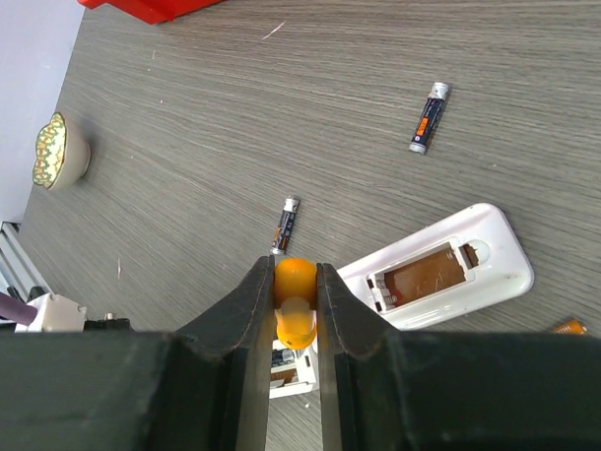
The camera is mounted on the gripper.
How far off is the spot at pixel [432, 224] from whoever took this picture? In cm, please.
22 cm
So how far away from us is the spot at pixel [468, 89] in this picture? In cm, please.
22 cm
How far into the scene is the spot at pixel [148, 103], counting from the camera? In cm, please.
43 cm
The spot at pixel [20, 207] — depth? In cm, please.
67 cm
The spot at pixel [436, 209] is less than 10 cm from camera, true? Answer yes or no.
no
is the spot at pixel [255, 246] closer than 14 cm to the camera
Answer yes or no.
no
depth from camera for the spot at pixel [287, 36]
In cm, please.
31 cm
